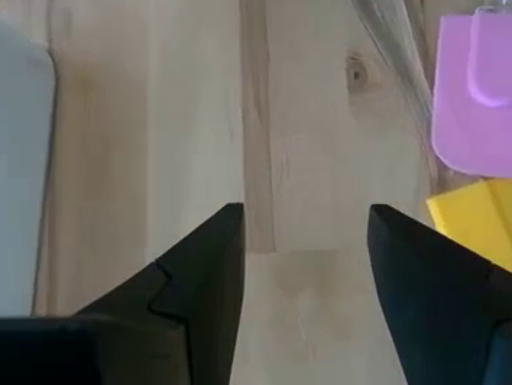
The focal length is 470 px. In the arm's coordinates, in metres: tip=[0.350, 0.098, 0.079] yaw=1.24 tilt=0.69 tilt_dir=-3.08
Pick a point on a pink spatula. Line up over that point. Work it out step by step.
Pink spatula: pixel (480, 94)
Spot straight below the gripper: (351, 243)
Gap right in the picture: about 0.049 m
Gap up in the picture: about 0.049 m
Picture right, in the arm's axes = (cos(yaw), sin(yaw)) = (cos(1.24), sin(1.24)) = (0.325, 0.946)
Picture up, in the arm's axes = (-sin(yaw), cos(yaw)) = (-0.946, 0.325)
Move = gap right * picture right + gap up * picture up = 0.049 * (0.325, 0.946) + 0.049 * (-0.946, 0.325) = (-0.030, 0.062) m
Goal = tip + move = (0.350, 0.098) + (-0.030, 0.062) = (0.320, 0.160) m
Length of the move = sqrt((-0.030)^2 + 0.062^2) = 0.069 m
Lined up before moving (within 0.02 m)? 0.069 >= 0.02, so no
